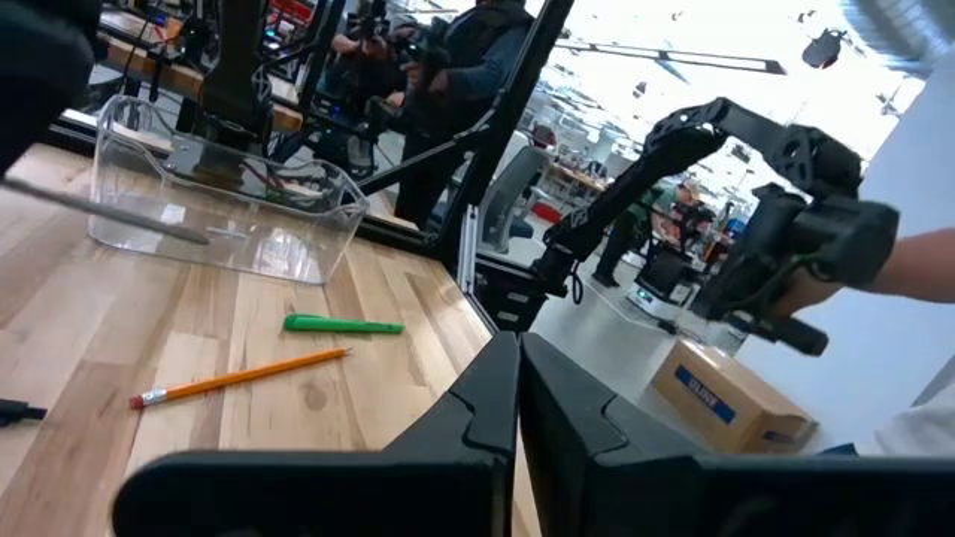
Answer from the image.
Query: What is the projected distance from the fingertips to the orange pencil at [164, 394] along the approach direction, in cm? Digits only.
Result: 17.1
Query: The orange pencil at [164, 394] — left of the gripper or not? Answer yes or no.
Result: Yes.
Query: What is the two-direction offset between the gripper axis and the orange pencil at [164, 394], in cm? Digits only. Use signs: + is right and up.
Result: (-21.9, -12.8)
